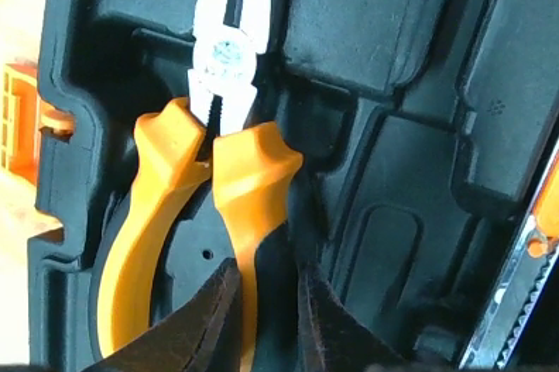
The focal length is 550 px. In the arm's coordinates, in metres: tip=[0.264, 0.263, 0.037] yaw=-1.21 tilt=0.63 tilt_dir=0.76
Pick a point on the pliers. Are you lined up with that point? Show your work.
Pliers: pixel (216, 110)
Going straight down, the gripper lands at: (271, 275)
Offset right in the picture ~ -0.011 m
Offset up in the picture ~ 0.046 m
Picture right, in the arm's axes = (cos(yaw), sin(yaw)) = (cos(-1.21), sin(-1.21)) = (0.353, -0.936)
Picture up, in the arm's axes = (-sin(yaw), cos(yaw)) = (0.936, 0.353)
Move = offset right * picture right + offset up * picture up = -0.011 * (0.353, -0.936) + 0.046 * (0.936, 0.353) = (0.039, 0.027) m
New position = tip + move = (0.264, 0.263) + (0.039, 0.027) = (0.303, 0.290) m
Distance to move = sqrt(0.039**2 + 0.027**2) = 0.047 m
Lined up (within 0.02 m)? 0.047 >= 0.02, so no
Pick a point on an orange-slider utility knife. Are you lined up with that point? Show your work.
Orange-slider utility knife: pixel (554, 220)
Going straight down, the gripper lands at: (271, 275)
Offset right in the picture ~ 0.066 m
Offset up in the picture ~ 0.025 m
Picture right, in the arm's axes = (cos(yaw), sin(yaw)) = (cos(-1.21), sin(-1.21)) = (0.353, -0.936)
Picture up, in the arm's axes = (-sin(yaw), cos(yaw)) = (0.936, 0.353)
Move = offset right * picture right + offset up * picture up = 0.066 * (0.353, -0.936) + 0.025 * (0.936, 0.353) = (0.047, -0.053) m
New position = tip + move = (0.264, 0.263) + (0.047, -0.053) = (0.311, 0.210) m
Distance to move = sqrt(0.047**2 + (-0.053)**2) = 0.071 m
Lined up (within 0.02 m)? 0.071 >= 0.02, so no
